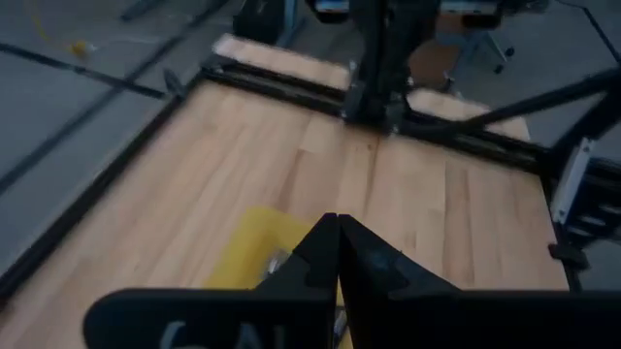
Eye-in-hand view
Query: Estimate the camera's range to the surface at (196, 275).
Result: 42.0 cm.
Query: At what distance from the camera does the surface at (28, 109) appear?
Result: 164.0 cm.
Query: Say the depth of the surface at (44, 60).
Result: 188.7 cm.
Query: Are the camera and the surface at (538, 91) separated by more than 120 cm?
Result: Yes.
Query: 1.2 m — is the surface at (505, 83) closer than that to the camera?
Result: No.
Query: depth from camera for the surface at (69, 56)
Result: 194.5 cm.
